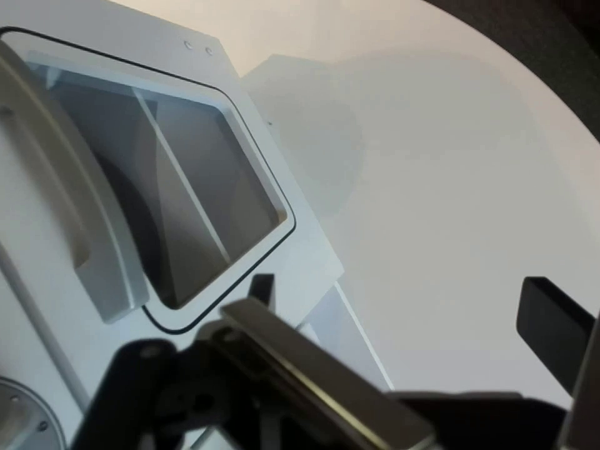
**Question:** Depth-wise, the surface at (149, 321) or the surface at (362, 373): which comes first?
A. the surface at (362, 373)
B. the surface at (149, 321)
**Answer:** B

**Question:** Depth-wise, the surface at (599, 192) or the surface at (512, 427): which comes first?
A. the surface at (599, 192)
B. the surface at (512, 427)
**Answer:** B

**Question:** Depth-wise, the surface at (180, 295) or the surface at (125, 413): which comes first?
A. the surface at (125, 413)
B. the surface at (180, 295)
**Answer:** A

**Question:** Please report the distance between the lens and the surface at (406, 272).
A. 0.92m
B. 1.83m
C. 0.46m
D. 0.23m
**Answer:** C

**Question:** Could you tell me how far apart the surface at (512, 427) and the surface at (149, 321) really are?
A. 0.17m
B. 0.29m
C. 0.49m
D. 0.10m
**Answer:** A

